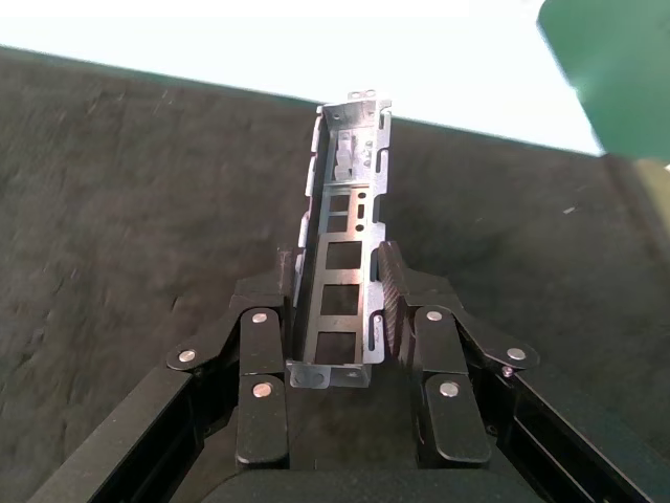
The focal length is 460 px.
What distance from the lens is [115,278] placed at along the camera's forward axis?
0.530 feet

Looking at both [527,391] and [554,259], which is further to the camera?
[554,259]

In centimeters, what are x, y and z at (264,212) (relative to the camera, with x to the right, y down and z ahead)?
(-3.1, -1.7, 19.6)

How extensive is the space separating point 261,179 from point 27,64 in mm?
111

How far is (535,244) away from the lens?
0.820 feet

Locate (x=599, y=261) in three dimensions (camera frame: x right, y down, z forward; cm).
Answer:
(14.8, 0.6, 26.2)

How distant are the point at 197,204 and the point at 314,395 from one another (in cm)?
9.0

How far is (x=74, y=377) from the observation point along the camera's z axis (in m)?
0.14

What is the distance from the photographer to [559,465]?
0.09 metres

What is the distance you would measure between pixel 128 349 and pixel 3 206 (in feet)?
0.23

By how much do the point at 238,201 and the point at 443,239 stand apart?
102mm

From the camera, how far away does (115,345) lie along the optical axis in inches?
5.98

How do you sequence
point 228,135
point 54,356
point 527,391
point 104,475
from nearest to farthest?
1. point 104,475
2. point 527,391
3. point 54,356
4. point 228,135

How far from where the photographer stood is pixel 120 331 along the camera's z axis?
15.5cm

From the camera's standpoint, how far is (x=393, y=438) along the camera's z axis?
171mm

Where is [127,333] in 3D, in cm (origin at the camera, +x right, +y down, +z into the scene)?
(-7.3, 2.9, 15.5)

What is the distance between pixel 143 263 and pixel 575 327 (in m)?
0.21

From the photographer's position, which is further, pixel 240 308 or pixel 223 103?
pixel 223 103

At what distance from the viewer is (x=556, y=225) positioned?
0.26 meters

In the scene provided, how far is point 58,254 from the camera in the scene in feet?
0.52

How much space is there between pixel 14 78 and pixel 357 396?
19.2cm

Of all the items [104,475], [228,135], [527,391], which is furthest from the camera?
[228,135]

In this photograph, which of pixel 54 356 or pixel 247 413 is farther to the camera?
pixel 54 356
